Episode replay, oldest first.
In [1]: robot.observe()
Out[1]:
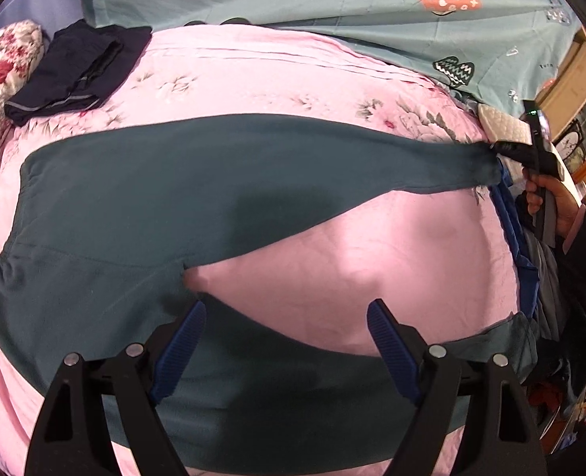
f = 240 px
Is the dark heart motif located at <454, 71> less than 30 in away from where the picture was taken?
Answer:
yes
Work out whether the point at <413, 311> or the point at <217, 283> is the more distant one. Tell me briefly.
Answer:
The point at <413, 311>, it's more distant.
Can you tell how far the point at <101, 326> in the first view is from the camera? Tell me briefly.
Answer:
It's roughly 5.4 in from the lens.
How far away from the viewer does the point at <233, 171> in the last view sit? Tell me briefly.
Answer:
That's 8.8 in.
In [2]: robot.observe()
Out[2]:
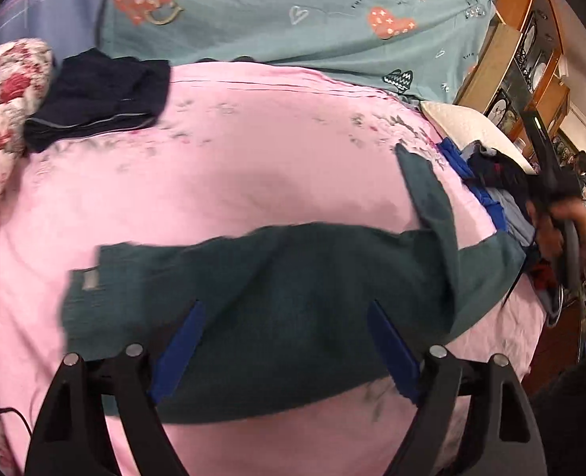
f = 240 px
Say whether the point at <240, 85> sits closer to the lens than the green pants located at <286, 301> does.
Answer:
no
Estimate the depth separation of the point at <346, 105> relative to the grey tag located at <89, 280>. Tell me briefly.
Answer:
Estimated 13.8 in.
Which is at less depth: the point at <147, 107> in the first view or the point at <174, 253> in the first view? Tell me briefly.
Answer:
That would be the point at <174, 253> in the first view.
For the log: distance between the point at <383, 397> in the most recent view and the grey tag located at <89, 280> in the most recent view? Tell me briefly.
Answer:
Approximately 10.4 in.
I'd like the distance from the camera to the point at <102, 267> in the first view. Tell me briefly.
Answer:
6.1 in or so.
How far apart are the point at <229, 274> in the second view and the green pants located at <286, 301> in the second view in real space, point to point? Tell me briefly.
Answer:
The distance is about 2.0 in.
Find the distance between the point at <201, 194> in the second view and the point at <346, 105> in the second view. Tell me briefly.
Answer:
Roughly 16.3 in in a straight line.
